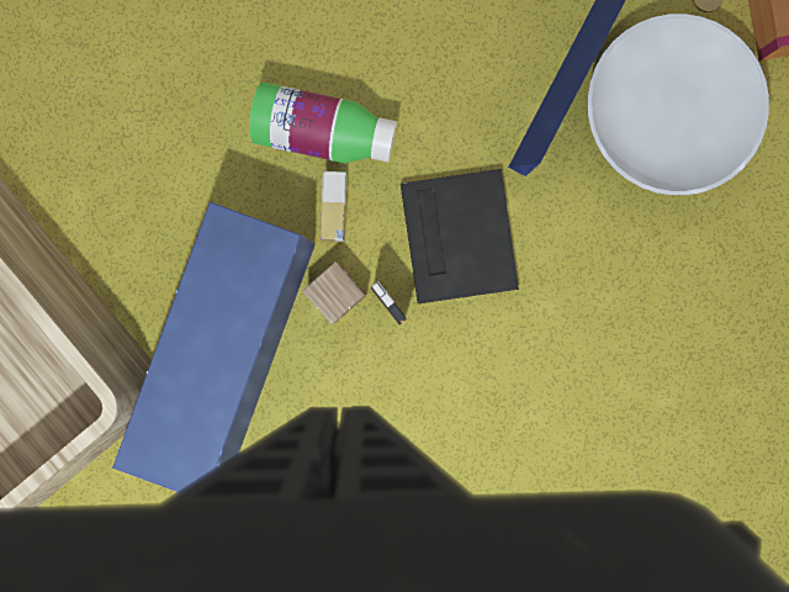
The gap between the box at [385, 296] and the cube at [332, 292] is 0.7 centimeters.
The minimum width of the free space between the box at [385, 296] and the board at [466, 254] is 1.3 centimeters.
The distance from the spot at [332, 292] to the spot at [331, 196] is 7.3 centimeters.
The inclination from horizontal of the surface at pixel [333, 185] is 0 deg.
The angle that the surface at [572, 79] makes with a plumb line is 18 deg.
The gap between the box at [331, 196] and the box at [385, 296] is 4.2 centimeters.
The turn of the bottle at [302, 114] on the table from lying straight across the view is 12 deg.
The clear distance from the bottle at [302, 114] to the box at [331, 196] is 0.6 centimeters.
